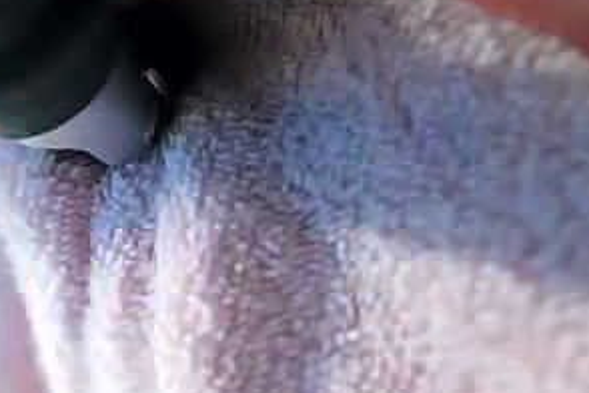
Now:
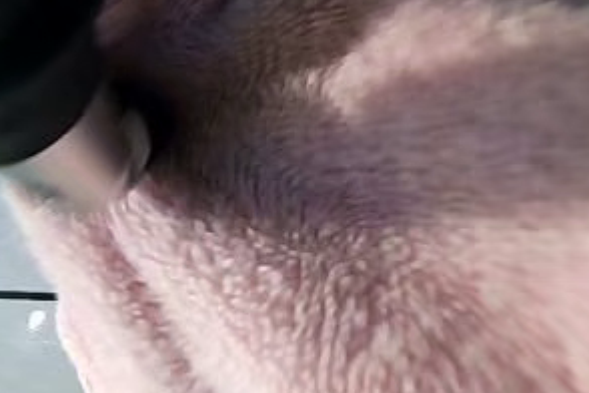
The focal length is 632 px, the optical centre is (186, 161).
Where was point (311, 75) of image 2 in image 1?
moved
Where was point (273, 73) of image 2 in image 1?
moved
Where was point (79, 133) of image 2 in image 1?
on the gripper
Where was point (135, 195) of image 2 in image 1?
moved
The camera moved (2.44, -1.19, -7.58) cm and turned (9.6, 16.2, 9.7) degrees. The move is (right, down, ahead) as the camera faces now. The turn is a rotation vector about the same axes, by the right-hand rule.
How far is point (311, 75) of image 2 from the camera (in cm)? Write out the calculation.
Match in image 1: it moved, so can't triangulate
Depth by eye ≈ 9.9 cm
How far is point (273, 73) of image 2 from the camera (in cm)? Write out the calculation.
Match in image 1: it moved, so can't triangulate
Depth by eye ≈ 10.1 cm
